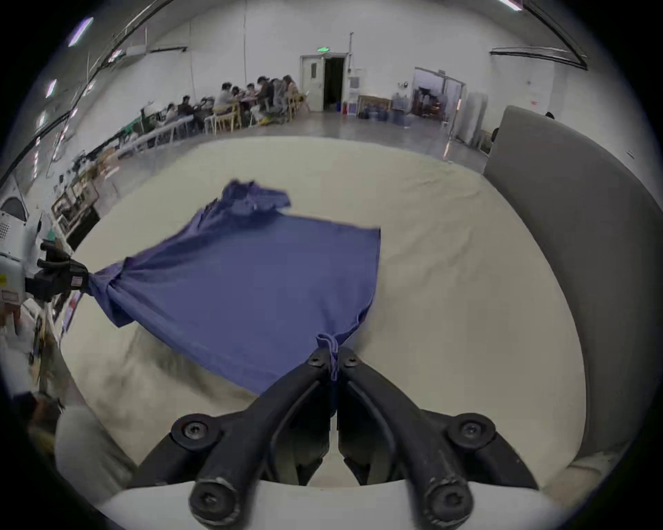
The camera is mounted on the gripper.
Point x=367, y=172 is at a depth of 65 cm.
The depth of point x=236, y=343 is 18 cm.
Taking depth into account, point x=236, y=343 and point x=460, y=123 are 739 cm apart.
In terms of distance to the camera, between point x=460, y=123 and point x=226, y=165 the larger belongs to point x=460, y=123.
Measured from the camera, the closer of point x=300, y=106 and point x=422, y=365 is point x=422, y=365.
